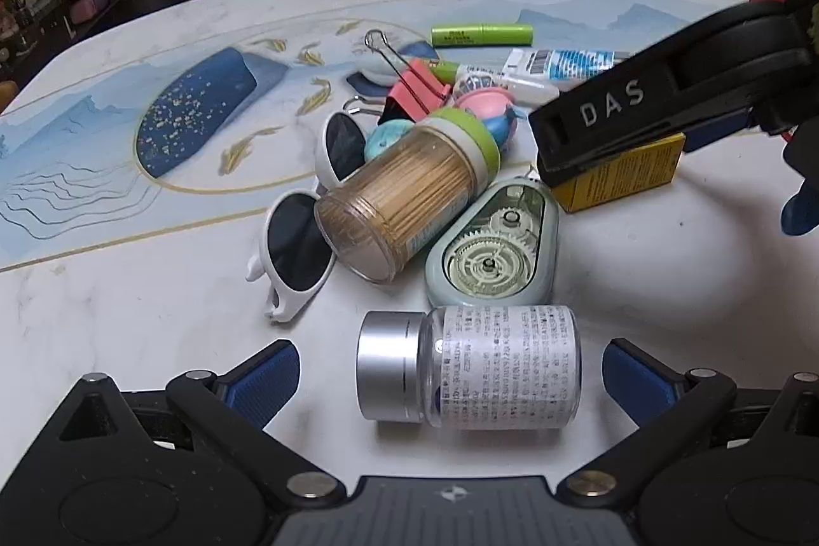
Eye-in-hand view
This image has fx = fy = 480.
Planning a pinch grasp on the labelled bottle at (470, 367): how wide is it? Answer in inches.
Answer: Roughly 1.5 inches.
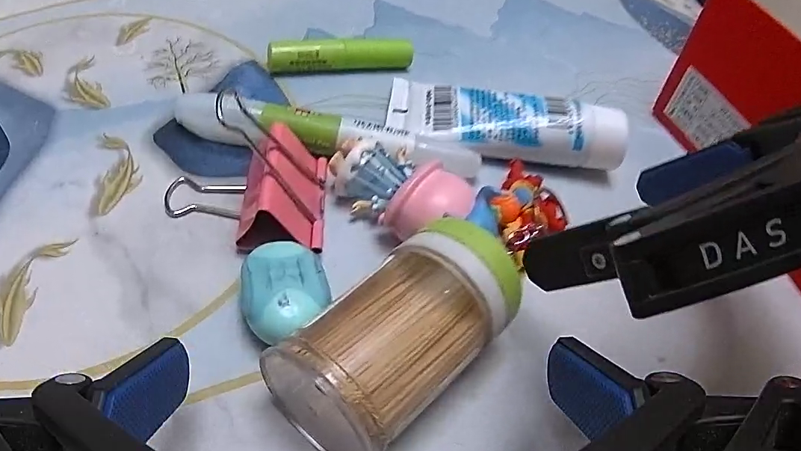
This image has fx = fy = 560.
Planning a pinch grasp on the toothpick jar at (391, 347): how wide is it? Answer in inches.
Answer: Roughly 1.6 inches.
